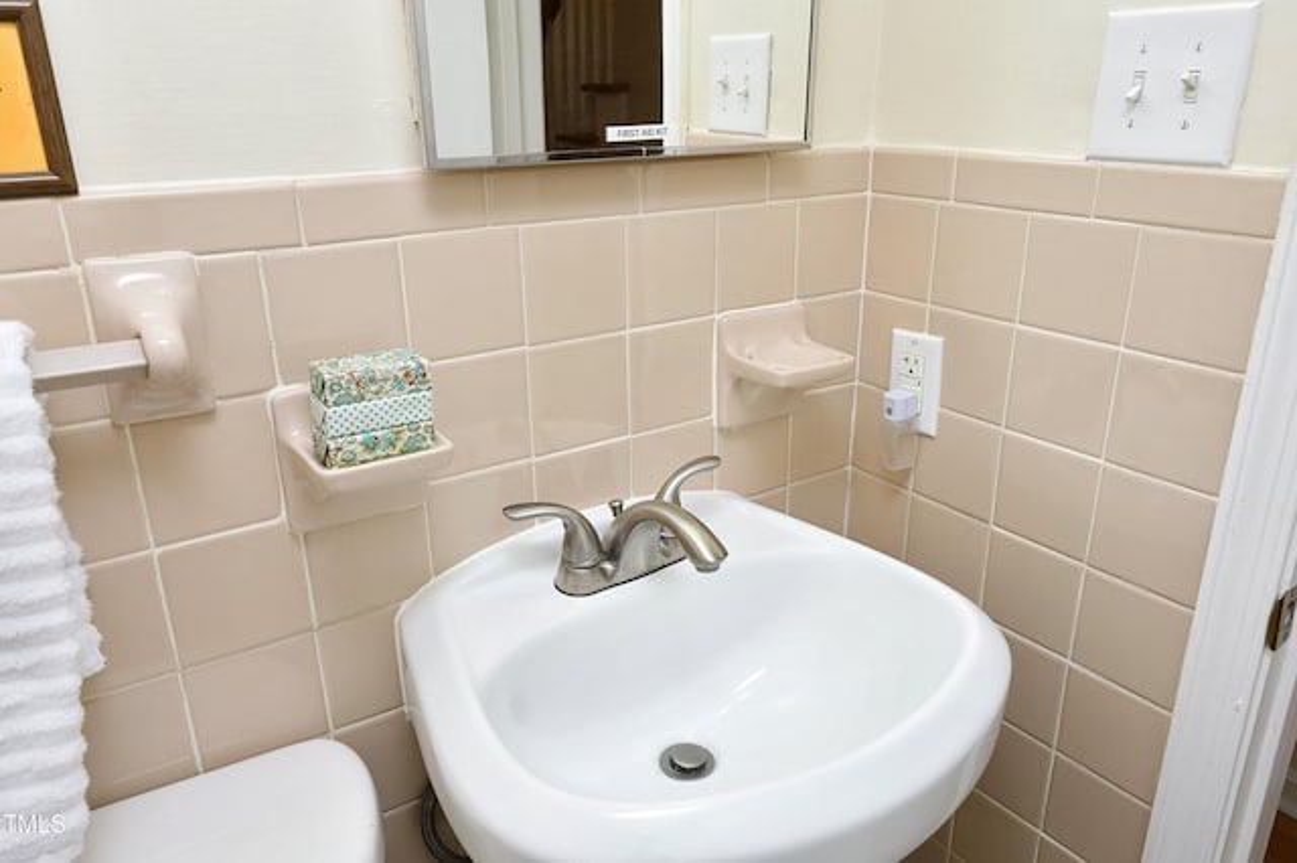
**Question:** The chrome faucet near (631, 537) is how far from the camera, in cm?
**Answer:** 104 centimetres

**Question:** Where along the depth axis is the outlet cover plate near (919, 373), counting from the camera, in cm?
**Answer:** 118 centimetres

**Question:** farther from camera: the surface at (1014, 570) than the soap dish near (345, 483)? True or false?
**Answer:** True

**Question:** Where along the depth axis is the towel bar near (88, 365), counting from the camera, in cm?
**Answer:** 77 centimetres

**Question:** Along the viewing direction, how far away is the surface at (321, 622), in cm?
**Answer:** 96 centimetres

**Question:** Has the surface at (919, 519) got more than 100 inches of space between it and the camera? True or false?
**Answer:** False

